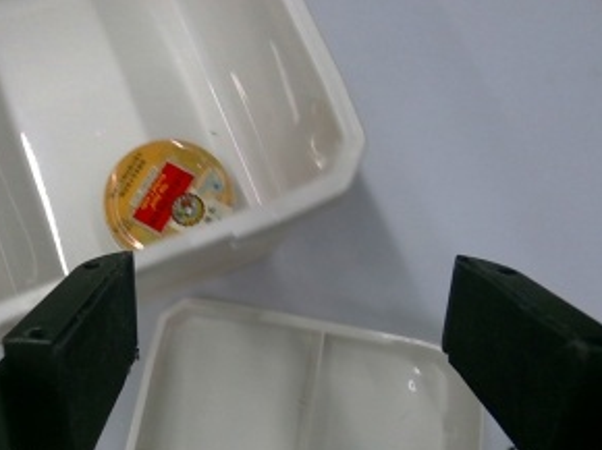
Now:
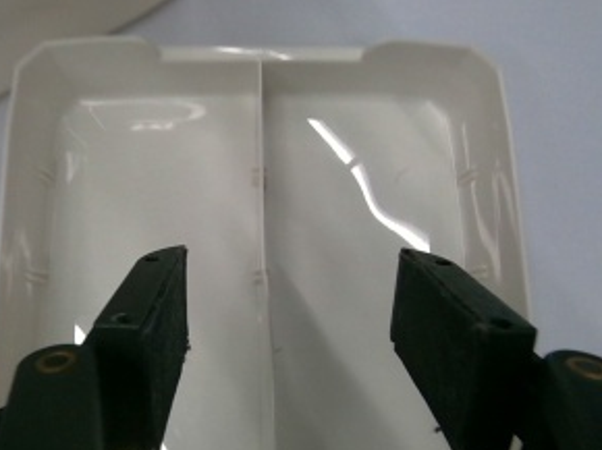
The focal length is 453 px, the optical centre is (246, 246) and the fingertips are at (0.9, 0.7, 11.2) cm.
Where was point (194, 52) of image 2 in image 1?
[280, 318]
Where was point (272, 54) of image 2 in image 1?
[332, 327]
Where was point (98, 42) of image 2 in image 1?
[220, 305]
